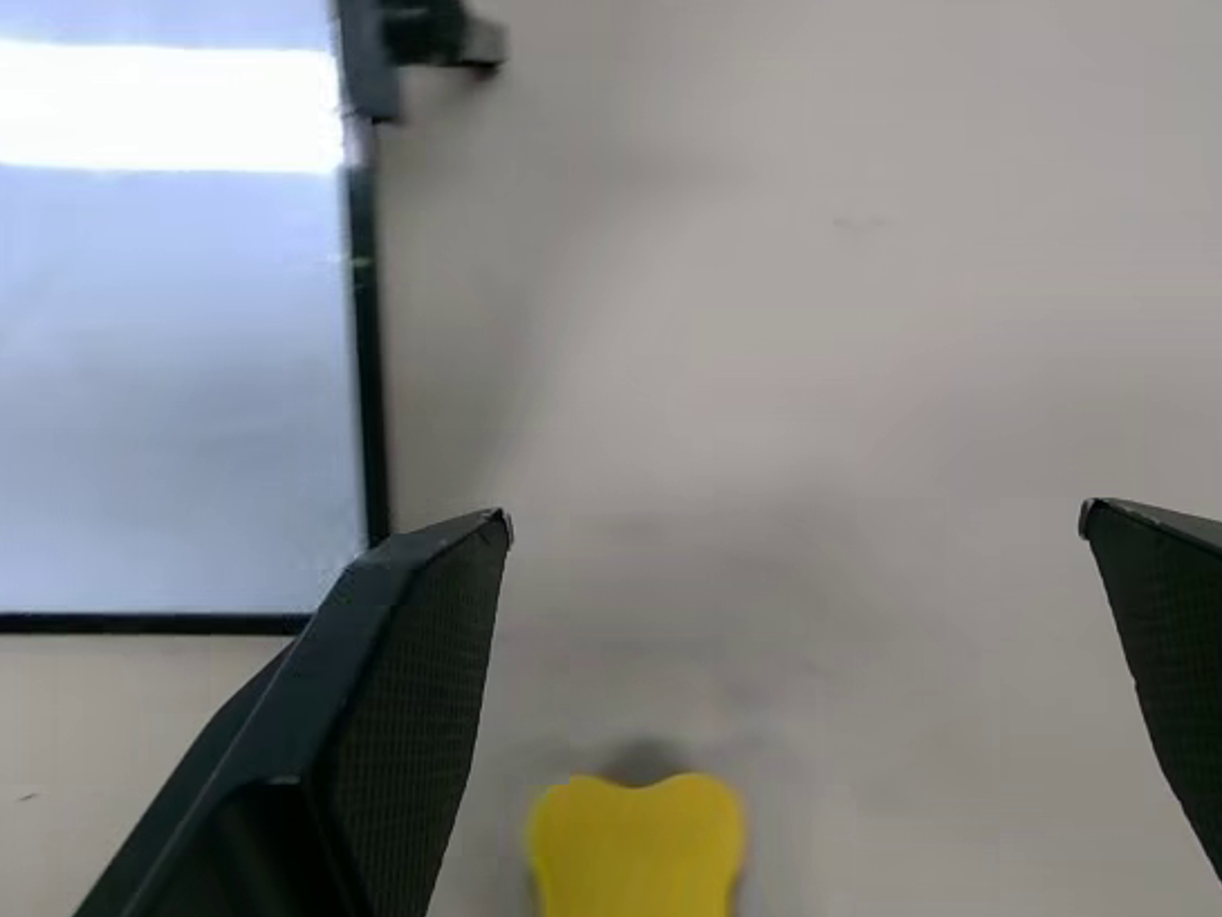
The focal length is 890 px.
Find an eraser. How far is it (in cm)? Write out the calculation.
Pixel: (637, 875)
Edge pixels: (530, 885), (738, 885)
Span in pixels = 738 − 530 = 208 px
Actual span ≈ 3.5 cm
Depth = focal length × actual span ÷ span in pixels = 890 × 3.5 ÷ 208 = 15.0 cm
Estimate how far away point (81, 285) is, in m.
0.146
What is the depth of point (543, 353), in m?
0.170
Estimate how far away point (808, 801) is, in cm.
16.7
